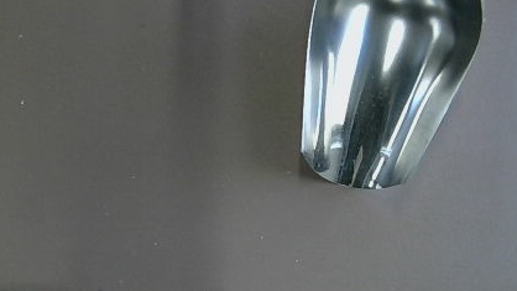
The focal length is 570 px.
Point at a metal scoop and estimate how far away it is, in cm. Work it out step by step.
Position in the image: (391, 71)
Endpoints: (311, 22), (476, 46)
Size in the image = √((476 − 311)² + (46 − 22)²) = 167 px
Real size ≈ 9.5 cm
Distance from the camera = focal length × real size ÷ size in the image = 570 × 9.5 ÷ 167 = 32.4 cm
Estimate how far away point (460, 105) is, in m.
0.361
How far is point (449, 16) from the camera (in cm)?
32.5
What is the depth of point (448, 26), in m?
0.327
